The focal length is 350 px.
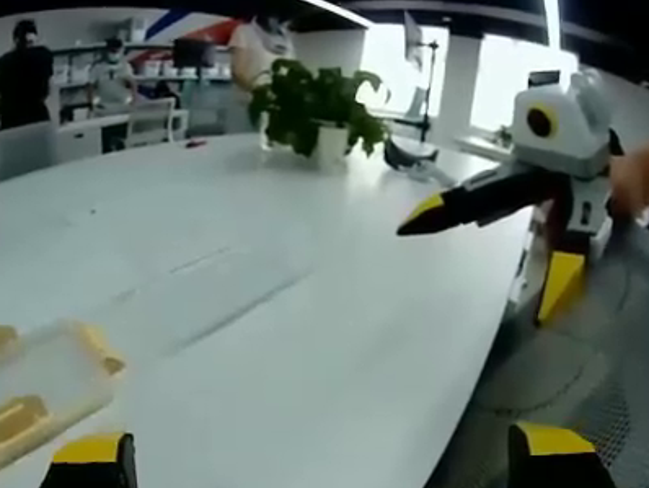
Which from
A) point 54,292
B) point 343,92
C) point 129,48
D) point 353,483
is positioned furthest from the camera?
point 129,48

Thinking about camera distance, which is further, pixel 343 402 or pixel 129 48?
pixel 129 48

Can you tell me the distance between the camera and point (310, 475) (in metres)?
0.167

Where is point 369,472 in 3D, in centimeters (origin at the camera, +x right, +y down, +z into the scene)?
(2.7, 13.5, 17.2)

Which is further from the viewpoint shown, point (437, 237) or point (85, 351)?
point (437, 237)

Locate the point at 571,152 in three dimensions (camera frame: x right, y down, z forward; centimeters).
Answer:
(17.6, -7.0, 19.6)

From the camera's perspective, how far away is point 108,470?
2.47 inches

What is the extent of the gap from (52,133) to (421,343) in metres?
1.232

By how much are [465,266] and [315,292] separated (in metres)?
0.228

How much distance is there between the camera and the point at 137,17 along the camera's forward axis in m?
3.881

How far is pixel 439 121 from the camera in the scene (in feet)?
16.358

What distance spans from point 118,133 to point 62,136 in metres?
0.553

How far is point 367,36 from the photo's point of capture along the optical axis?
17.677 feet

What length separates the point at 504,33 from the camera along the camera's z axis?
4.116 m

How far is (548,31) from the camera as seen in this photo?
3564mm

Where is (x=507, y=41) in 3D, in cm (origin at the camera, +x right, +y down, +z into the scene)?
(280.0, -319.8, 413.9)

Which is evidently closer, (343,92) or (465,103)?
(343,92)

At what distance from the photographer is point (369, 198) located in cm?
68.6

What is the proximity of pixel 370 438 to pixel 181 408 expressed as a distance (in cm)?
12.7

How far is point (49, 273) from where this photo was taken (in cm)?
31.5

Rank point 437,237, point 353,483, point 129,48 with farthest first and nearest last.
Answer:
point 129,48, point 437,237, point 353,483

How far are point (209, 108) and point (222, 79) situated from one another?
1.647 metres

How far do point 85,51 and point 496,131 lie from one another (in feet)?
20.039
